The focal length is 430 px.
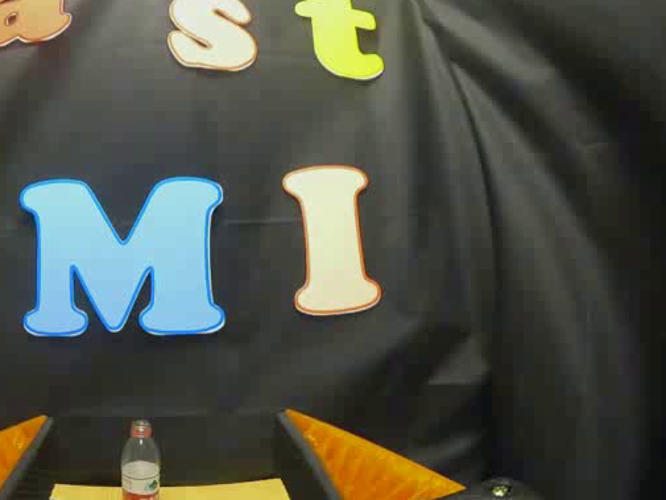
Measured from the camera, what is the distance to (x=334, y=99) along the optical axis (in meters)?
0.796

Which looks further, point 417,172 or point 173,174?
point 417,172

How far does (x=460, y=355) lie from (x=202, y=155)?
2.199 ft

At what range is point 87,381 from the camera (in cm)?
59.0

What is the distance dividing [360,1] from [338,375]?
919mm

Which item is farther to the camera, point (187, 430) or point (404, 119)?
point (404, 119)

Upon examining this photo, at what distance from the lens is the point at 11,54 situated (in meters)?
0.522

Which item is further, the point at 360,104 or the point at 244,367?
the point at 360,104

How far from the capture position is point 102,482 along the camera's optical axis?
59.3 centimetres

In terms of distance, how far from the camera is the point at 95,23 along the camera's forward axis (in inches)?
23.43

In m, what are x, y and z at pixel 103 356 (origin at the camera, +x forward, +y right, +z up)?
(0.603, -0.366, -0.208)

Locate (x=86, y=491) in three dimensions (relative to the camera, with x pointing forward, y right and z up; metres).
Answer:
(0.547, -0.383, -0.505)

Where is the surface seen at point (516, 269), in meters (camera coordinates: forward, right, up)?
(0.817, 0.387, -0.043)

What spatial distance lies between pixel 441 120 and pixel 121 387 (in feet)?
2.816

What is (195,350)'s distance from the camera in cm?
67.1

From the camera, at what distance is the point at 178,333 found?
657mm

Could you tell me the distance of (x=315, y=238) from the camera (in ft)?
2.490

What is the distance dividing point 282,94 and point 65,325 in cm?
61.4

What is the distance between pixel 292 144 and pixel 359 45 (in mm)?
334

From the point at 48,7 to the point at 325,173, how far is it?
656 millimetres

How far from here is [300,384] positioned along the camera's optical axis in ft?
2.440
